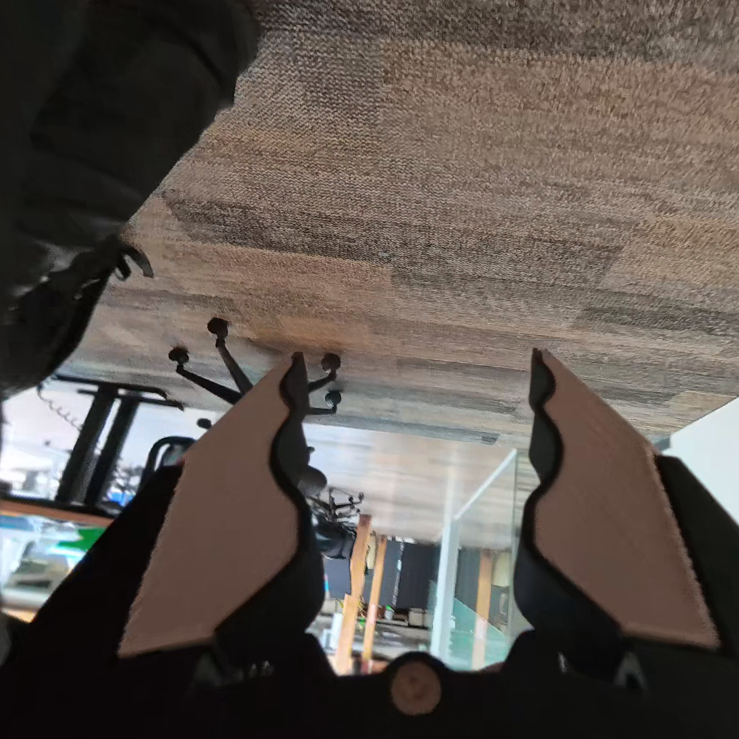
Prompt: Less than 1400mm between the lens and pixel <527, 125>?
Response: yes

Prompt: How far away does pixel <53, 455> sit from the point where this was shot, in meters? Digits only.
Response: 3.563

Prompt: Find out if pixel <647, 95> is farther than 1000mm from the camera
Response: no

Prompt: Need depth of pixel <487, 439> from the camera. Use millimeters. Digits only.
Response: 2303

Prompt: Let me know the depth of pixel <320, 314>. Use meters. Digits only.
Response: 1.420

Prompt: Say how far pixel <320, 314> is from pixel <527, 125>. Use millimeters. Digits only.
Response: 829

